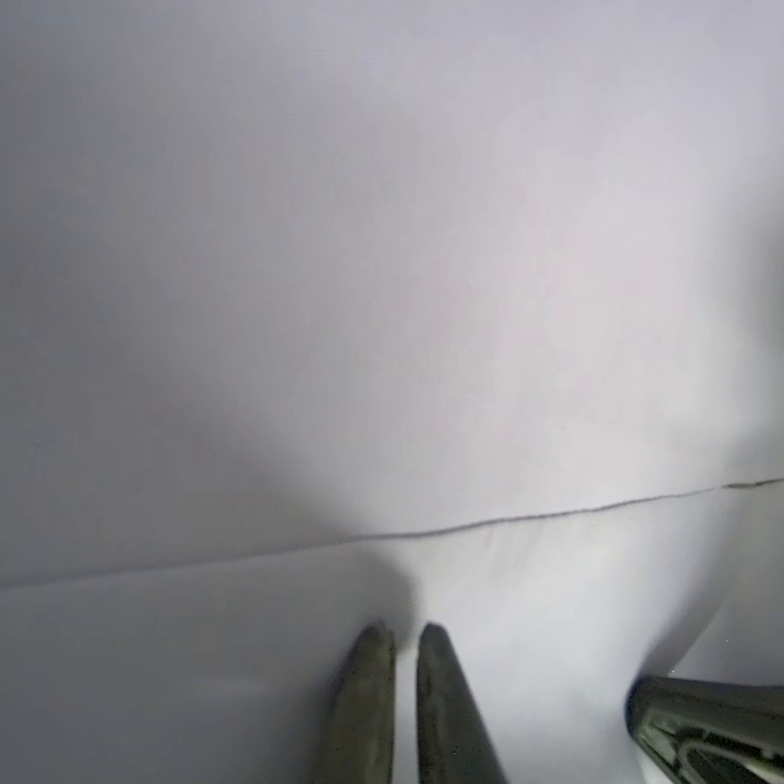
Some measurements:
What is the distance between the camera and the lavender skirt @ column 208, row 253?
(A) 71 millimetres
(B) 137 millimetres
(A)
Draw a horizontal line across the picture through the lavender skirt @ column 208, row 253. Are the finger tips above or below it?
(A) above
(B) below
(B)
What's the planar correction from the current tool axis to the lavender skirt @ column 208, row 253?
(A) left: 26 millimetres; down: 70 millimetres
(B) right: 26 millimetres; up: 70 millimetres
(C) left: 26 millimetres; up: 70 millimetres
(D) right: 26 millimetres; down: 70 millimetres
(C)
